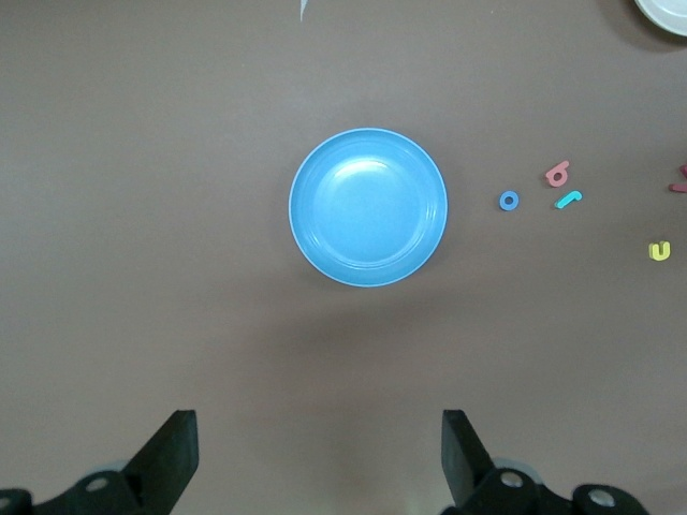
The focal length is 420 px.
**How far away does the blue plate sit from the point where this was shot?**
53.5 cm

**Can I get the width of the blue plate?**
19.5 cm

